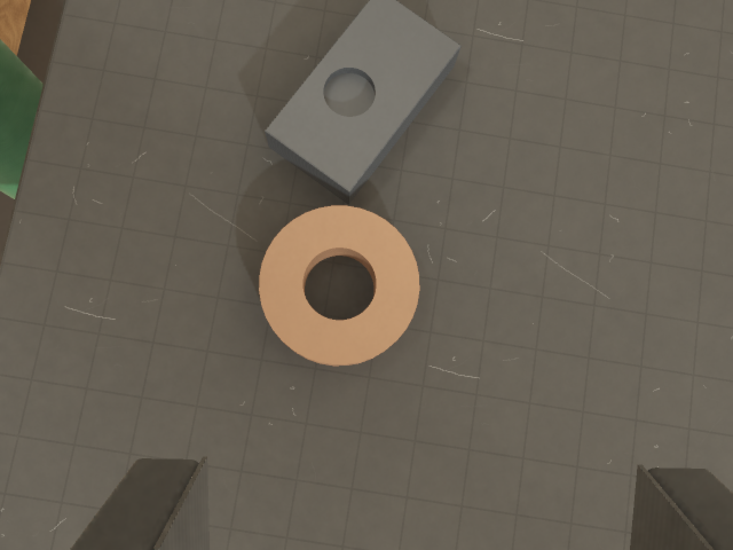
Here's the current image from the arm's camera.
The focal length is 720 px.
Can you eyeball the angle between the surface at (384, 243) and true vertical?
about 90°
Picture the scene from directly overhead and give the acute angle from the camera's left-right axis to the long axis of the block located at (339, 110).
about 54°
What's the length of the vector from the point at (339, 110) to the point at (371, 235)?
about 6 cm
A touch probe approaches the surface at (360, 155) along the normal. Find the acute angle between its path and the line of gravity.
about 0°
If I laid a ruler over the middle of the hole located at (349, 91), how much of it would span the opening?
about 2 cm
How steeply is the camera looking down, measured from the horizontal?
about 81°
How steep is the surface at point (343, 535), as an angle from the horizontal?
about 0°
